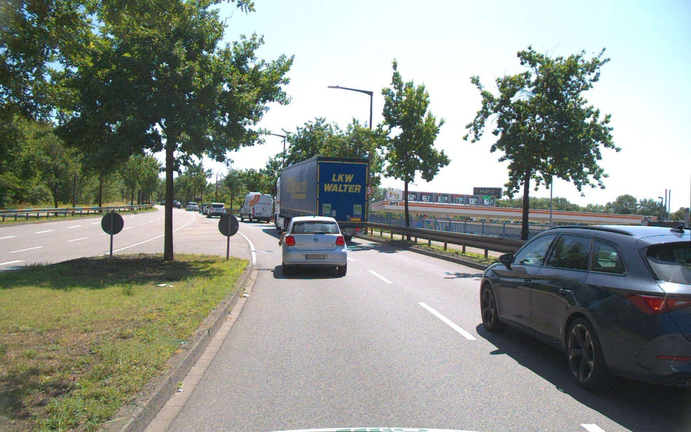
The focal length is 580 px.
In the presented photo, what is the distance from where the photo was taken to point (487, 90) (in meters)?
17.7

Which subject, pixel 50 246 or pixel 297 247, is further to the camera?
pixel 50 246

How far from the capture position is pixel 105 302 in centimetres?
917

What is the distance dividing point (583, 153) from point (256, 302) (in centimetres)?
1066

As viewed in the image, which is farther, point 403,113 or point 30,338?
point 403,113

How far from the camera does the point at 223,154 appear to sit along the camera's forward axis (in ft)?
54.6

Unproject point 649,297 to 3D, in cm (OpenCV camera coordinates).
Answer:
(237, 65, 461)

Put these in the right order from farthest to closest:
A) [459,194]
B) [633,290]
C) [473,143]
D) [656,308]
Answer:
[459,194] → [473,143] → [633,290] → [656,308]

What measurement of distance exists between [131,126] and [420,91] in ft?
54.3

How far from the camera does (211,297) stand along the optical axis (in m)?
9.20

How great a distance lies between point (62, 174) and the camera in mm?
48461

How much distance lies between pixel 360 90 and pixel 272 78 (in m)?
20.5

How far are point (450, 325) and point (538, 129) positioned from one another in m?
10.0

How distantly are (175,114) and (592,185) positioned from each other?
493 inches

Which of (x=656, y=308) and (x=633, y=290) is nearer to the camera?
(x=656, y=308)

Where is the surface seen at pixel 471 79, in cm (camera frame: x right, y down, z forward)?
(364, -383, 1755)

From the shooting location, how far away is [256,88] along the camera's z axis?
15.7m

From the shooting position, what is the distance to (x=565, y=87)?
55.8 feet

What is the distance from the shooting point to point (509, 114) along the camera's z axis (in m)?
17.6

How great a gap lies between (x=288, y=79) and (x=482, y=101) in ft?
20.3

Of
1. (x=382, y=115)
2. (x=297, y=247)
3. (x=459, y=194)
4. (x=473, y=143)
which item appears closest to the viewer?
(x=297, y=247)

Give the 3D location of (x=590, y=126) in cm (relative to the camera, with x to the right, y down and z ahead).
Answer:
(631, -215, 1531)

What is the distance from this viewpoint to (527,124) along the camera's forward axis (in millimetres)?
17507
